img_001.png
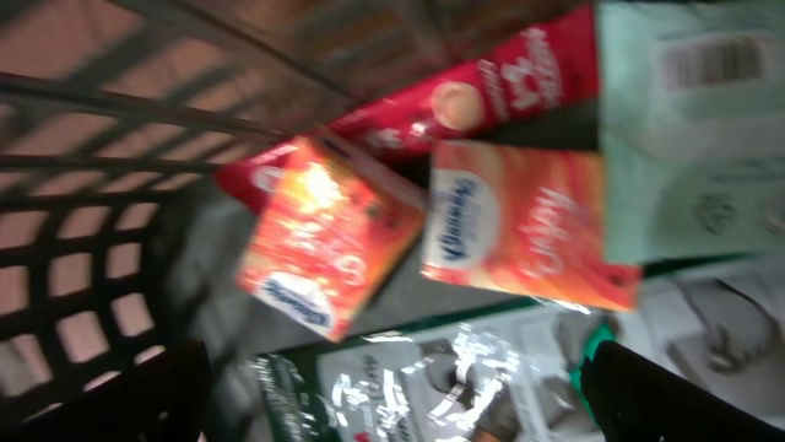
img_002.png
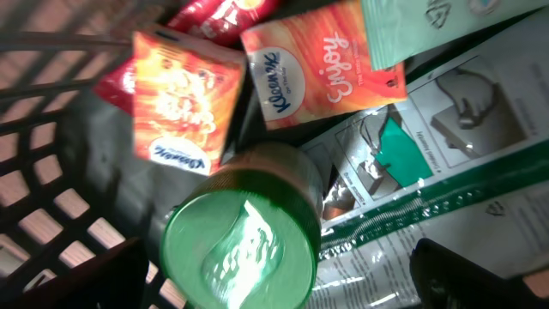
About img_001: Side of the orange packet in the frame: right.
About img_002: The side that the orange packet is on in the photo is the left.
